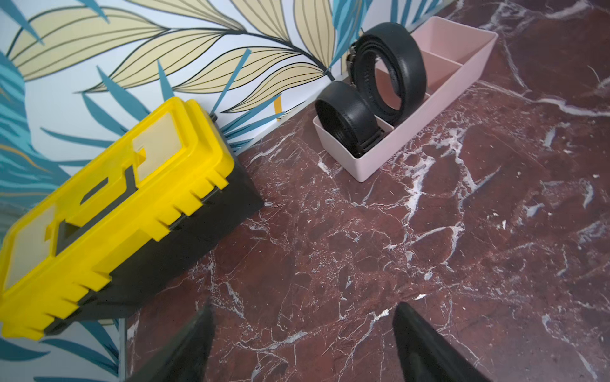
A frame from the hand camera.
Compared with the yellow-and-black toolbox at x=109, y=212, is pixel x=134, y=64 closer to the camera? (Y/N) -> N.
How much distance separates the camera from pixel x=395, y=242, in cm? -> Approximately 31.6 cm.
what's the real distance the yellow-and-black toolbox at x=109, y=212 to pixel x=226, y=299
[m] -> Approximately 0.208 m.
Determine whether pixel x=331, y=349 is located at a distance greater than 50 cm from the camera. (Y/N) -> N.
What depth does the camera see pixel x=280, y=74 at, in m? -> Approximately 0.461 m.
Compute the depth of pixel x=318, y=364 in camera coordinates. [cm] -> Approximately 28.3 cm.
